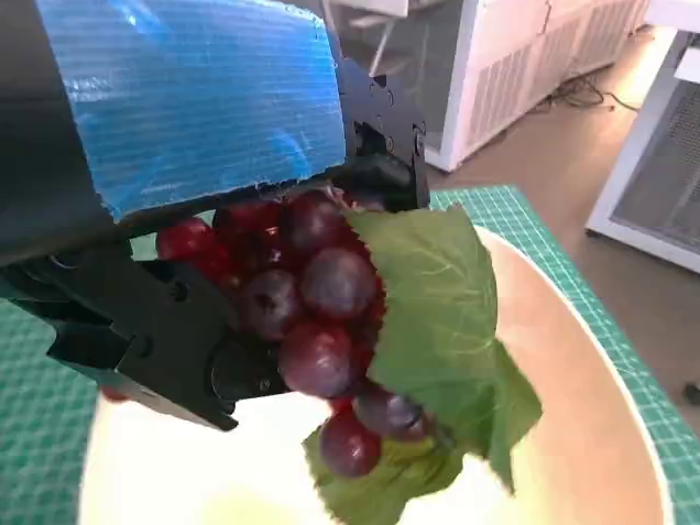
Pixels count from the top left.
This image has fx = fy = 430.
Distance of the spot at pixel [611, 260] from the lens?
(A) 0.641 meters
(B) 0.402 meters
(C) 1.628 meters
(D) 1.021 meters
(C)

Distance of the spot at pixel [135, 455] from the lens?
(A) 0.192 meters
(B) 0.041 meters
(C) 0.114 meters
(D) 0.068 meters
(A)

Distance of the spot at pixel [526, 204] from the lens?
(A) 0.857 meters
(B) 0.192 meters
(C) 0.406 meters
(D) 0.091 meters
(C)

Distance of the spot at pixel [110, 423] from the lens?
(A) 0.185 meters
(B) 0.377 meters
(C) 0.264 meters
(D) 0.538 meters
(A)

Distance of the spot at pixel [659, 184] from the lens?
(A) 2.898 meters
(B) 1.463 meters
(B)

